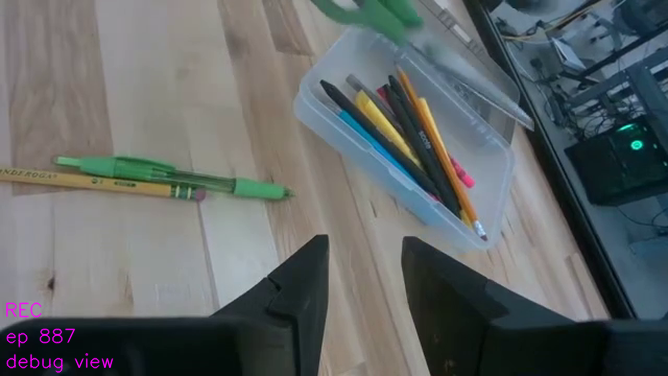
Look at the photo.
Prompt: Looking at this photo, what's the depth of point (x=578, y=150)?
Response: Looks like 238.7 cm.

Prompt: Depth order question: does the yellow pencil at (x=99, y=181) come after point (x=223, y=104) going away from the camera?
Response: No.

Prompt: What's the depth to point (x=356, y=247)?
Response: The camera is 26.7 cm from point (x=356, y=247).

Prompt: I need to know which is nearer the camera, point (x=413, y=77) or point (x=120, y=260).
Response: Point (x=120, y=260) is in front.

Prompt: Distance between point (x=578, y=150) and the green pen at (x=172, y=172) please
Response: About 286.3 cm apart.

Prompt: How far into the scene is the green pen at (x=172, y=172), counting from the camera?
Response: Around 21.3 cm.

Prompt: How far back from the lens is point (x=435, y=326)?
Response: 8.0 cm from the camera.

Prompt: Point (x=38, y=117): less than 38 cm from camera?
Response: Yes.

